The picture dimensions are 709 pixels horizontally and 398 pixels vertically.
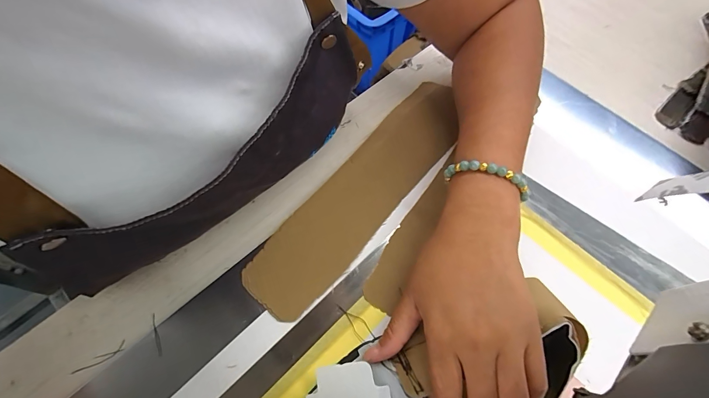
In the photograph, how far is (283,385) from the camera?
0.829ft

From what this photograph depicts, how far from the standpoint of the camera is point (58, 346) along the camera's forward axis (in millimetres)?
269

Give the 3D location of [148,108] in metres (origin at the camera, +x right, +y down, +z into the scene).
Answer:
(-0.114, -0.050, 0.191)

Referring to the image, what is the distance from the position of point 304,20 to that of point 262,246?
0.590ft

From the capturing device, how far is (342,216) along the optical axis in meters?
0.314

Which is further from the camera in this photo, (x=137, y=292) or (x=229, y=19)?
(x=137, y=292)

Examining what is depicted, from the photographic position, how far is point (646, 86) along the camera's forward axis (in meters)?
0.406

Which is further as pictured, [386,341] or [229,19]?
[386,341]

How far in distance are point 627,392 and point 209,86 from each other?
0.252 metres

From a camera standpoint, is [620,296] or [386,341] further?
[620,296]

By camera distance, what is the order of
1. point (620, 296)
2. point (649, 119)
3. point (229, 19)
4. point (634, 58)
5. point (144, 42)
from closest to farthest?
point (144, 42) → point (229, 19) → point (620, 296) → point (649, 119) → point (634, 58)

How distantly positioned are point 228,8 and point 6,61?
0.105 m

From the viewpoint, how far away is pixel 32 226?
0.183m

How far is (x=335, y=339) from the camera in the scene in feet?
0.874

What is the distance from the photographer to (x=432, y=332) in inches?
8.91

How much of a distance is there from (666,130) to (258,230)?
44.3 centimetres

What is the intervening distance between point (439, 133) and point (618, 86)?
9.20 inches

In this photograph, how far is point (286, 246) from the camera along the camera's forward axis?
0.981 ft

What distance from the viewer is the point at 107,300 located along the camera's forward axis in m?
0.285

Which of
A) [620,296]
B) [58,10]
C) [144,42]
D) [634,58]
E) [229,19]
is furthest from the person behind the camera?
[634,58]

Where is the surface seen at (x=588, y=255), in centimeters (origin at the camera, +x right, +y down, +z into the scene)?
(20.4, 5.0, 30.1)

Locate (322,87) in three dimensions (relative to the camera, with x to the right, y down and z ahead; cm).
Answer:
(-2.4, -8.5, 26.3)

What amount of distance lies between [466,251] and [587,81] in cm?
30.6
